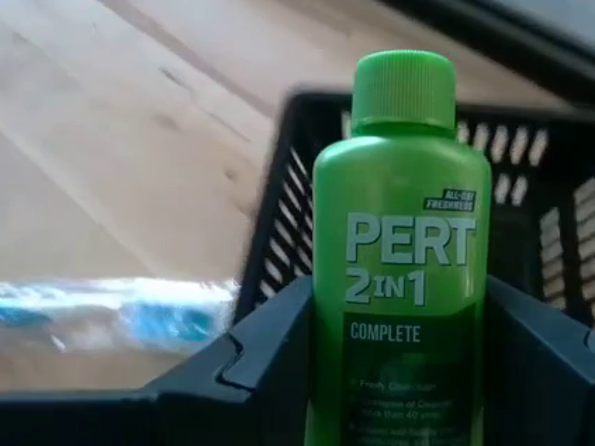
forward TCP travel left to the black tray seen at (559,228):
0.06 m.
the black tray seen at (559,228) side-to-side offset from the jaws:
Right 0.06 m.
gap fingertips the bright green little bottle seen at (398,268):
0.03 m.
